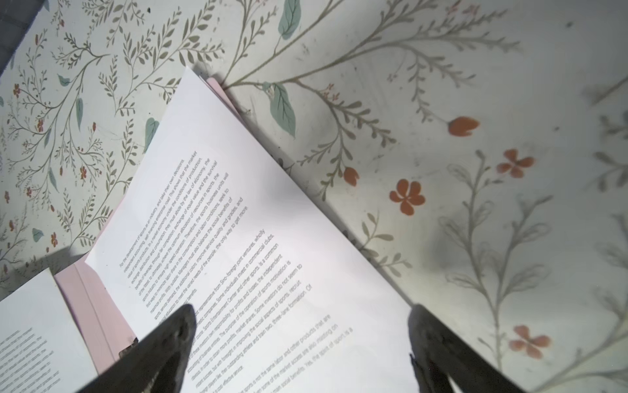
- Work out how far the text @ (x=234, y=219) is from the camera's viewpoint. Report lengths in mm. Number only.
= 161
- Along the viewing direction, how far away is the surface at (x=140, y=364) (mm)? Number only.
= 62
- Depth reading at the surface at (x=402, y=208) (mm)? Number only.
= 117
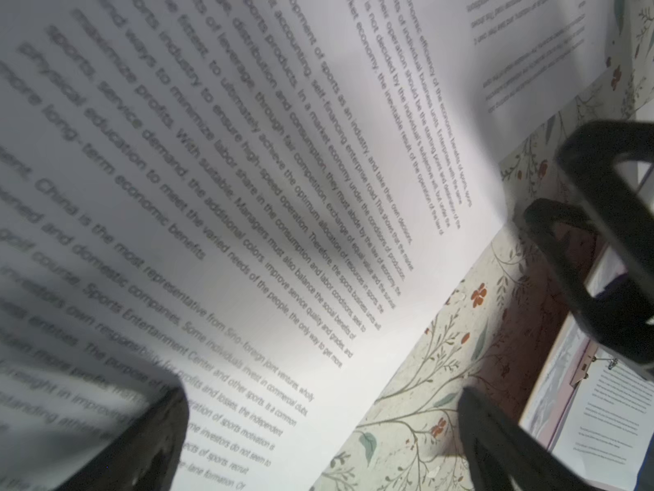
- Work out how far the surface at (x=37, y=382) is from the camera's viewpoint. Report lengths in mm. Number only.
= 72
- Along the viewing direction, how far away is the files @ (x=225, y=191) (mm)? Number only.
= 86
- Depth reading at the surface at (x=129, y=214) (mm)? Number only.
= 75
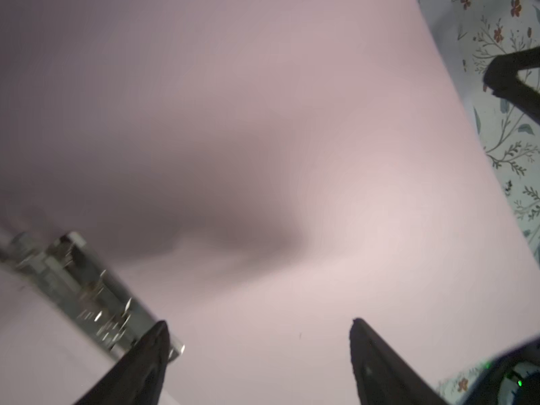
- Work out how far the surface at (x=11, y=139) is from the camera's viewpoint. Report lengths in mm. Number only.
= 119
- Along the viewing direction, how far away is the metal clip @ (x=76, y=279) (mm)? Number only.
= 134
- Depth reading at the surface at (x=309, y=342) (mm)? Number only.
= 184
